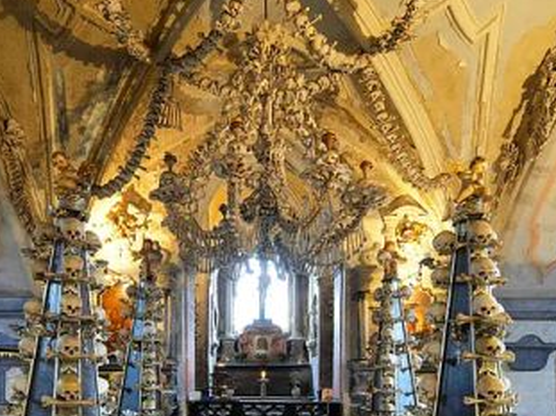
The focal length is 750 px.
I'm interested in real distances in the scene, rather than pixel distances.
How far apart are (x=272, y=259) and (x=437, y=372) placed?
415cm

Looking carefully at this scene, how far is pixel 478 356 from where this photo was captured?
190 inches

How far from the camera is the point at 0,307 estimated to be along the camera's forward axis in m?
8.91

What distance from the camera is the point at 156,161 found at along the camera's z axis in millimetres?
9391

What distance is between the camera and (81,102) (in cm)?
802

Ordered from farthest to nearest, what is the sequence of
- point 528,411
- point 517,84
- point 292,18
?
point 528,411
point 517,84
point 292,18

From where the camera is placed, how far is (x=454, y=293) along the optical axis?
205 inches

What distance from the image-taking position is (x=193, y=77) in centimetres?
654

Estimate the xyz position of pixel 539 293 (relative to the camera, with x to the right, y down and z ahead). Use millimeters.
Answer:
(3014, 981, 8737)

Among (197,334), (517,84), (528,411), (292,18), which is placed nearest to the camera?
(292,18)

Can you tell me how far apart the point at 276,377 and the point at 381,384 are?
603cm

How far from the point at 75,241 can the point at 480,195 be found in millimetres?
2777

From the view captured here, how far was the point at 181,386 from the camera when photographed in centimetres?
1020

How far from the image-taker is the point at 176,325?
1021 cm

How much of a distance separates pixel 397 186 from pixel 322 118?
1.32m

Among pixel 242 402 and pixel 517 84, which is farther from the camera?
pixel 242 402

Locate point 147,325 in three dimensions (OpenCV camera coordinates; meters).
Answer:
(-1.31, 1.17, 7.56)

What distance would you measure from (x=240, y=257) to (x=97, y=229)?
1.85 meters

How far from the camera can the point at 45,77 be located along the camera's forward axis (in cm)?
764

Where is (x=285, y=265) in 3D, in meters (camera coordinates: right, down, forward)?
(0.09, 0.70, 9.29)

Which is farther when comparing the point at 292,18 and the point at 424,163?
the point at 424,163

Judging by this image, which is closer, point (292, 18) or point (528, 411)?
point (292, 18)

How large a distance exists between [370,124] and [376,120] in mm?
779
